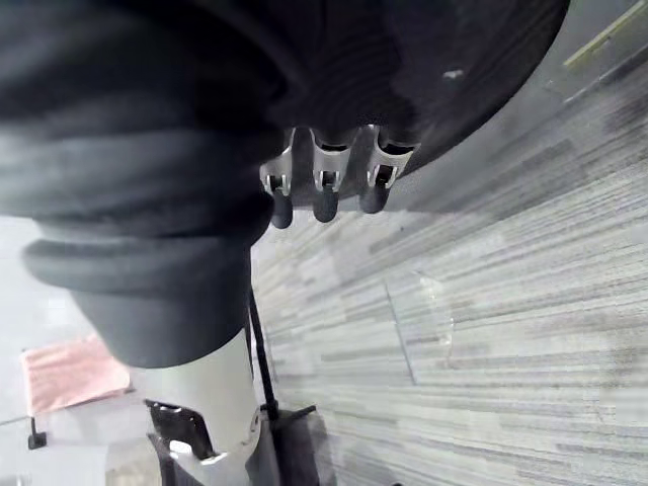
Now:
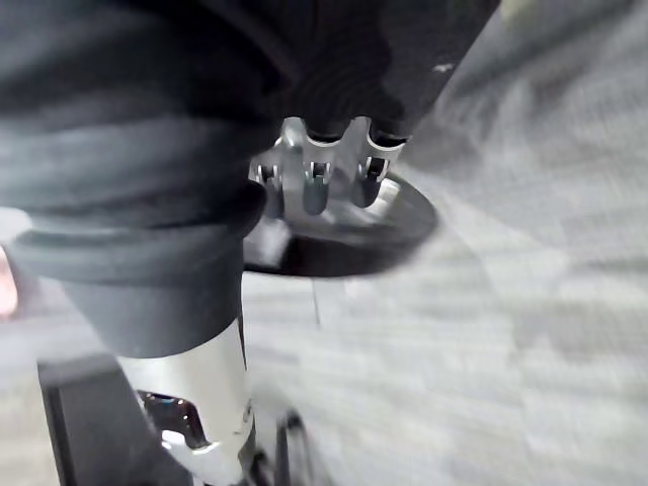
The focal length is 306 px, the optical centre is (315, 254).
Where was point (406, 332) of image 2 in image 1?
[520, 382]
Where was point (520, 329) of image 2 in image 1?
out of view
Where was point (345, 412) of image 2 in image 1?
[460, 477]
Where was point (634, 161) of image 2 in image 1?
out of view
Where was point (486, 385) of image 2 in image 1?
[630, 434]
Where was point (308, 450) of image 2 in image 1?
out of view
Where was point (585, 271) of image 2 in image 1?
out of view
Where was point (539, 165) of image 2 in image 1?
[637, 193]
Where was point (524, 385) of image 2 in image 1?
out of view
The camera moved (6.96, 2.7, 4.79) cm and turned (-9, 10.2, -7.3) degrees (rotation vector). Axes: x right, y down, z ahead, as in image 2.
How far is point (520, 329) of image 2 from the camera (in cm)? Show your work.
In image 1: out of view, so can't triangulate
Depth by eye ≈ 53.5 cm
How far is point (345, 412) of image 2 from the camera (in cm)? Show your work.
In image 1: (460, 477)
Lens distortion: small
Without the rotation = (460, 477) rotated by (9, -10.2, 7.3) degrees = (366, 412)
Shift in x = 366 - 345 = 21 px
Pixels from centre = 366 - 315 = 51 px
Depth = (focal length × move right - pixels from centre × move ahead) / shift = (306 × 6.96 - 51 × 4.79) / 21 = (2129.76 - 244.29) / 21 = 1885.47 / 21 = 89.8 cm
